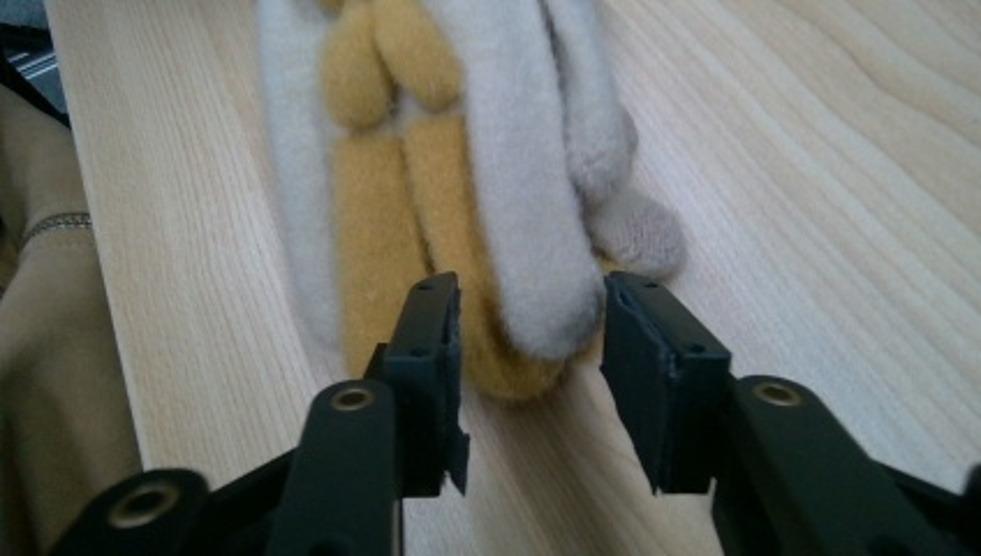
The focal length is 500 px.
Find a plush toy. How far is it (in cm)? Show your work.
Pixel: (447, 116)
Edge pixels: (283, 200), (651, 200)
Size in the image = 651 - 283 = 368 px
Real size ≈ 10.6 cm
Distance = focal length × real size / size in the image = 500 × 10.6 / 368 = 14.4 cm
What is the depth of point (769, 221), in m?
0.13
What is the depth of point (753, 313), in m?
0.12
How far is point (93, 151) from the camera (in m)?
0.17
